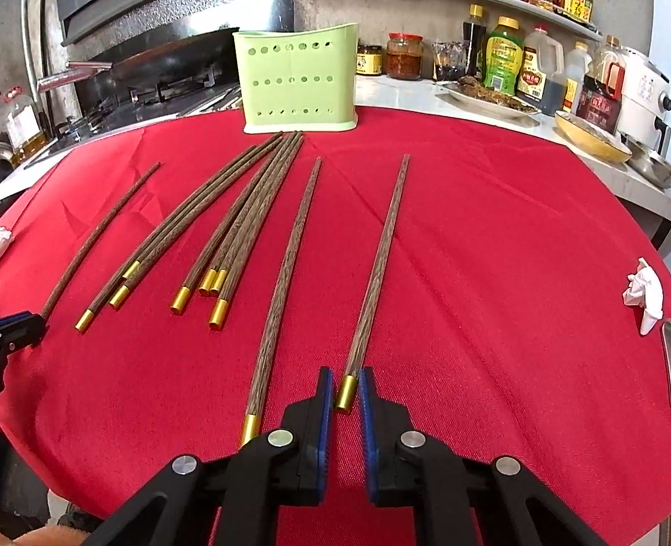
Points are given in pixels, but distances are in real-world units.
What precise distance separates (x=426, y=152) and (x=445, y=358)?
0.238 meters

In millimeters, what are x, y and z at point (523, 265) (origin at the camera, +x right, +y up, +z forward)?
(126, 8, 183)

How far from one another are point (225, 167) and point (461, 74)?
0.689m

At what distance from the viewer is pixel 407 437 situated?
66 mm

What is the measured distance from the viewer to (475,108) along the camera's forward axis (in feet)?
1.533

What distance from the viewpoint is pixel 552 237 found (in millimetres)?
206

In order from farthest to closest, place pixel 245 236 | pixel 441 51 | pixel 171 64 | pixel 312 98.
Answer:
pixel 441 51 > pixel 171 64 > pixel 312 98 > pixel 245 236

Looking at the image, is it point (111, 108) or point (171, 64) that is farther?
point (111, 108)

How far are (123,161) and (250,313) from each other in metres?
0.370

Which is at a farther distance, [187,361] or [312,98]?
[312,98]

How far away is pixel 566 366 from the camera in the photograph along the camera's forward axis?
12.9cm

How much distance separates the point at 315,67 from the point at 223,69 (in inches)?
21.25

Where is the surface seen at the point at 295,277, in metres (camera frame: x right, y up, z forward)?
(-0.023, -0.002, 0.176)

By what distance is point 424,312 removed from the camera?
6.19 inches

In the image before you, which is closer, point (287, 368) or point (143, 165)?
point (287, 368)

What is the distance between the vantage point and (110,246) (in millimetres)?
209

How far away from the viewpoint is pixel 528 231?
0.210 m

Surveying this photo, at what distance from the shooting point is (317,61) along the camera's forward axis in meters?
0.287

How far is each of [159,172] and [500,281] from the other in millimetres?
346

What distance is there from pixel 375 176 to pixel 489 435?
0.216 meters

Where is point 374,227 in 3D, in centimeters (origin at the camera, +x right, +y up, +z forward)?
(2.6, 3.1, 20.8)

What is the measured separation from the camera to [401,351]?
0.141m

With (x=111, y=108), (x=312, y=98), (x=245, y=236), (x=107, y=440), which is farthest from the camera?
(x=111, y=108)
